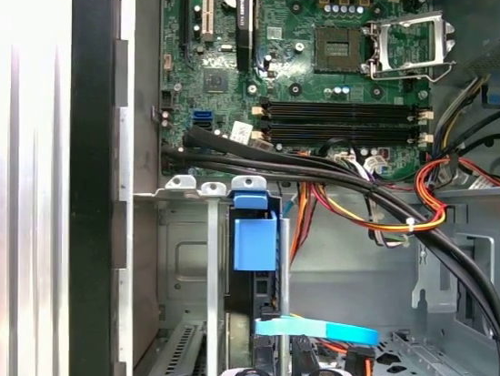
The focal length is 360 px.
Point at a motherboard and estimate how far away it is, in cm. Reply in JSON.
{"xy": [265, 64], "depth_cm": 32.0}
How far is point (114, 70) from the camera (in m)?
0.165
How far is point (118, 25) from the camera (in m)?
0.168
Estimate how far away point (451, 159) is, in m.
0.289
